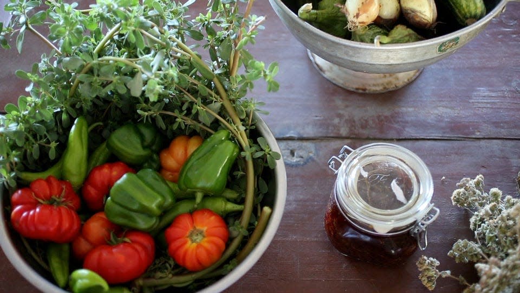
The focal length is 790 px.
Is it the case that the colander foot base lies farther from the camera than pixel (17, 129)? Yes.
I want to know how far the glass jar is from the camera. A rough figure will do. Somewhere near 0.85 m.
The ribbed heirloom tomato @ (46, 210) and pixel (17, 129): distance? A rough figure will do. Roughly 0.08 m in a straight line.
